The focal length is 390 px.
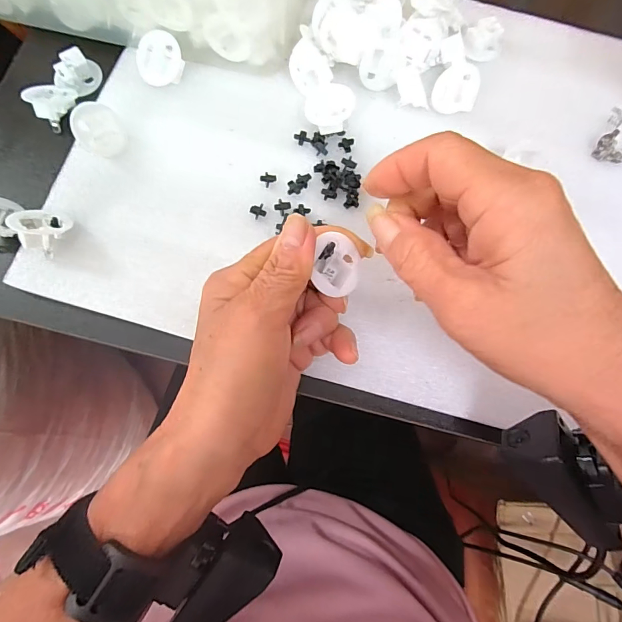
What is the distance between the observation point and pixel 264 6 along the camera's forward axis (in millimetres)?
239

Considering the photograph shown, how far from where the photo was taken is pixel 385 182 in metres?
0.184

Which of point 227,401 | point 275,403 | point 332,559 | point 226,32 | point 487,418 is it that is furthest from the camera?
point 332,559

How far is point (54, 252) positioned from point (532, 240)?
0.261 metres

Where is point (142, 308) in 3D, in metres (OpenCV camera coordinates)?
(-0.104, -0.002, 0.244)

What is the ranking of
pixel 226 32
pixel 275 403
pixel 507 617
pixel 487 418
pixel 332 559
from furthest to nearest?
pixel 507 617 → pixel 332 559 → pixel 226 32 → pixel 487 418 → pixel 275 403

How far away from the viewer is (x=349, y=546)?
29.6 cm

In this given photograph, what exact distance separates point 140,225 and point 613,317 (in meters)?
0.253

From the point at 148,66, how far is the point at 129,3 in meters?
0.034

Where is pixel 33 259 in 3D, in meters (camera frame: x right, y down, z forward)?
(-0.172, -0.032, 0.245)

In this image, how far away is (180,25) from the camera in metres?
0.259

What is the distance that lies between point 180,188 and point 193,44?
10.5cm

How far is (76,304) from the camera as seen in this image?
0.245 meters

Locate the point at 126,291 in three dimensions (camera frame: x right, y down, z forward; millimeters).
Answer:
(-114, -12, 245)

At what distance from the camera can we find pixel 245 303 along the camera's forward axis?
17.5 cm

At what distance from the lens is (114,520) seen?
17.1cm

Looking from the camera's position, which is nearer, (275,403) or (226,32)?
(275,403)

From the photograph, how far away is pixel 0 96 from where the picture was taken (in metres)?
0.291

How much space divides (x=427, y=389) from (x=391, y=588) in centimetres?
15.4

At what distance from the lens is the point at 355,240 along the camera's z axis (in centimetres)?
21.0

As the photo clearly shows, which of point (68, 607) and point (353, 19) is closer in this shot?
point (68, 607)

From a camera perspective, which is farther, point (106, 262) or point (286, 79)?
point (286, 79)

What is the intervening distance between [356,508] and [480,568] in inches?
11.25
